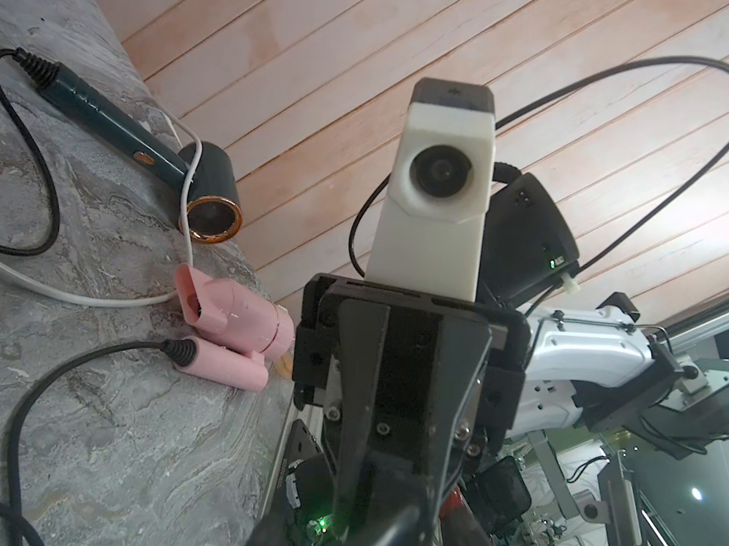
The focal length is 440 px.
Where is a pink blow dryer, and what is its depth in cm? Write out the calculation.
Pixel: (244, 325)
Edge pixels: (209, 379), (241, 285)
Apparent span = √((241 - 209)² + (379 - 285)²) = 99 px
True span ≈ 9.5 cm
Depth = focal length × true span / apparent span = 440 × 9.5 / 99 = 42.2 cm
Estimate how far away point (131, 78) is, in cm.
57.8
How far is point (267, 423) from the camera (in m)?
0.526
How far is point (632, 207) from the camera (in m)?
0.720
